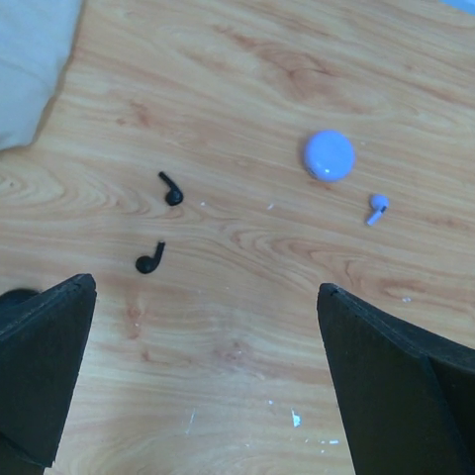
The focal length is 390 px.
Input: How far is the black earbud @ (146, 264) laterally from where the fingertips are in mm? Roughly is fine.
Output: Left: 50 mm.
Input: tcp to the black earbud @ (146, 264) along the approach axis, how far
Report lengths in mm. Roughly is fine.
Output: 110 mm.
